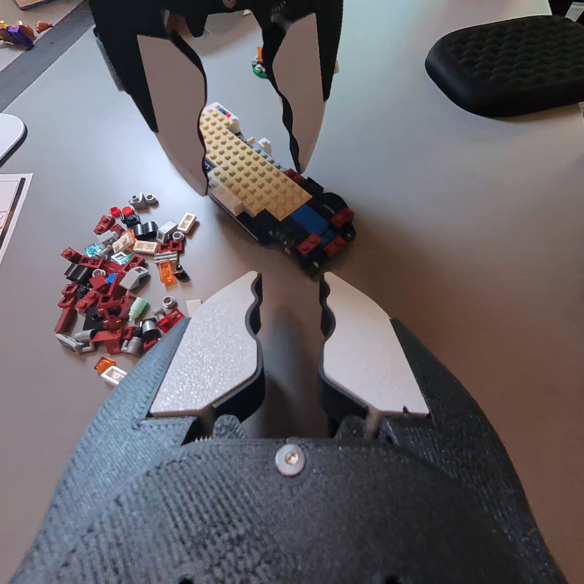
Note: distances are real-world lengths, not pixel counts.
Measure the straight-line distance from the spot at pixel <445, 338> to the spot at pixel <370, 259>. That's roughly 2.8 in.
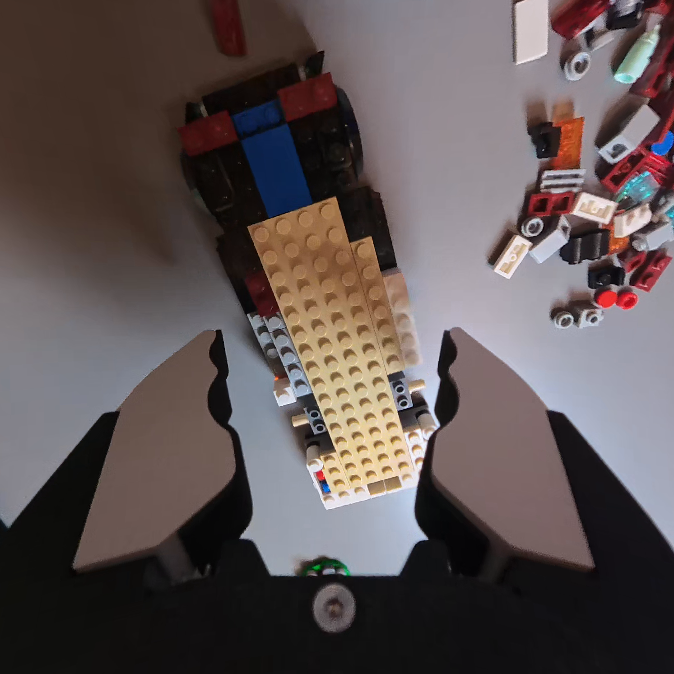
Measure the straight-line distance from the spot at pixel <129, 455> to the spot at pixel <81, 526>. That's roughly 0.6 in.
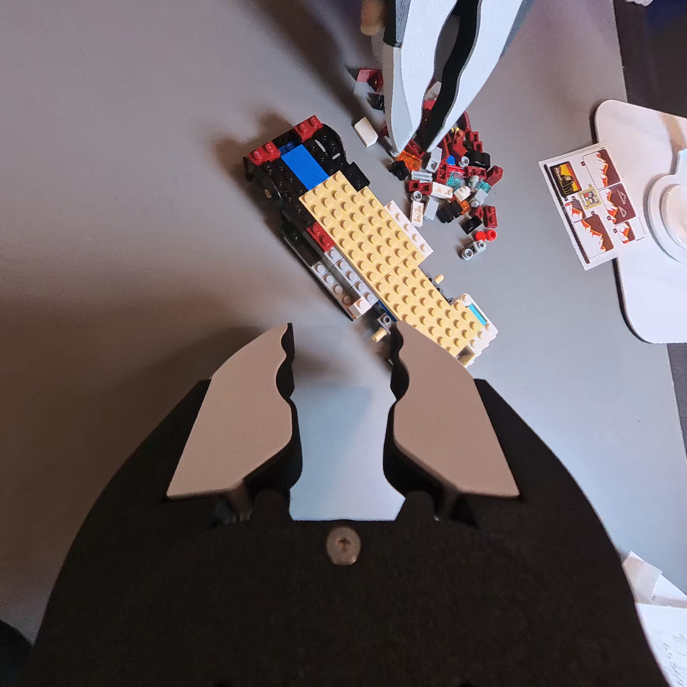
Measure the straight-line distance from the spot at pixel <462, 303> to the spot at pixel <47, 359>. That's roughly 8.8 in.
